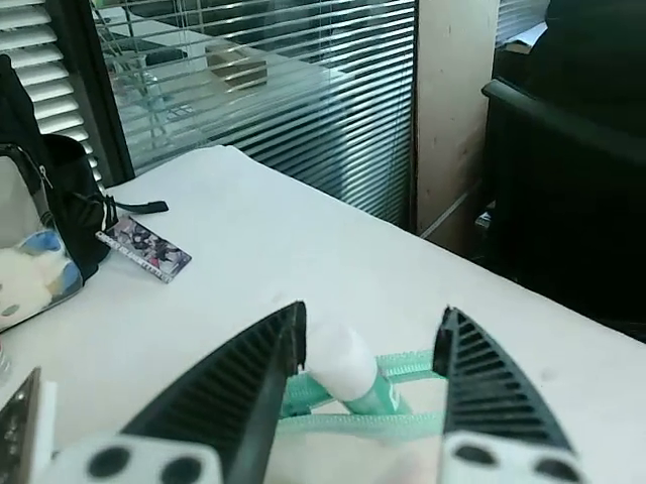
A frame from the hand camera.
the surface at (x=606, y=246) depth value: 24 inches
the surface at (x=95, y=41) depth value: 24 inches
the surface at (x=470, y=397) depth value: 4 inches
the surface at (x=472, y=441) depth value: 3 inches
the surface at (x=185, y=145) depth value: 31 inches
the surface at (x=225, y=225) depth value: 23 inches
